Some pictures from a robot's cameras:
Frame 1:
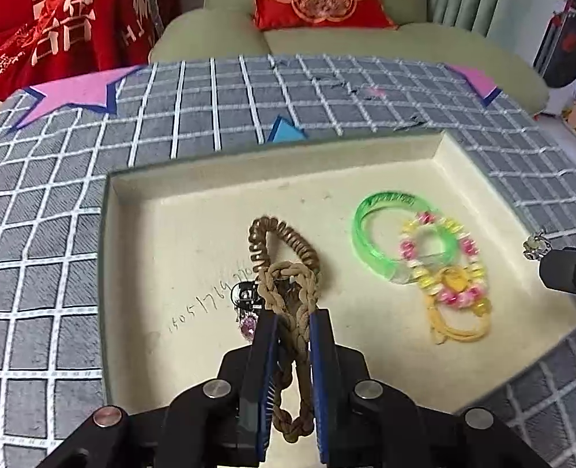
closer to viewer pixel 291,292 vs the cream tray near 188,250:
Pixel 291,292
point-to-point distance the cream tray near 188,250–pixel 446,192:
220 mm
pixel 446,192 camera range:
290 mm
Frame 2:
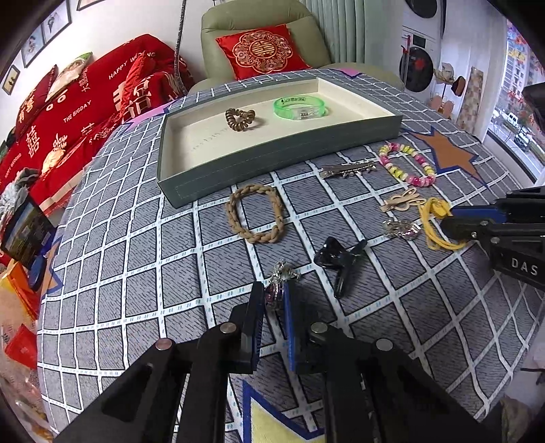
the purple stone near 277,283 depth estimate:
129 mm
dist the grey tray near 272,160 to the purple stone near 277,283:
115 mm
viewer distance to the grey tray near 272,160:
188 mm
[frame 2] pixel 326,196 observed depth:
175 mm
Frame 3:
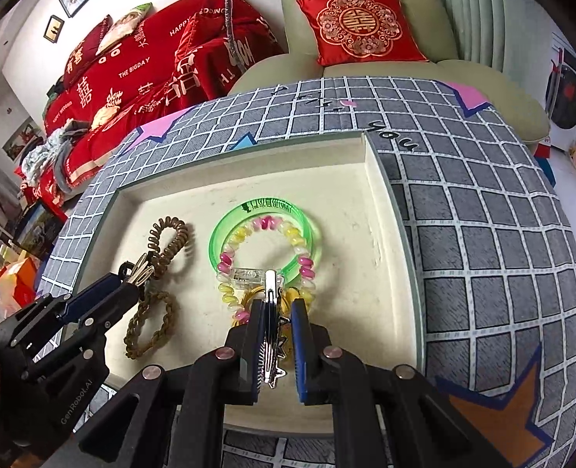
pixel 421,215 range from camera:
168 mm
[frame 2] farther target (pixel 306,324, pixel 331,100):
Pixel 331,100
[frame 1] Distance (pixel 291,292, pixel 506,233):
211 mm
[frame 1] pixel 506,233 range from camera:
249 mm
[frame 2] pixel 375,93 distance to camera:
347 mm
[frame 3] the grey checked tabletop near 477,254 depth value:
139 mm
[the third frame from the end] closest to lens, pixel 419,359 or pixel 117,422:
Pixel 117,422
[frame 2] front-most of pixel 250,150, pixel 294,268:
Pixel 294,268
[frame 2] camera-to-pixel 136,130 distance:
363 mm
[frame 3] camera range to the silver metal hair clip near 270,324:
109 mm
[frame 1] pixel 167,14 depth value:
1094 mm
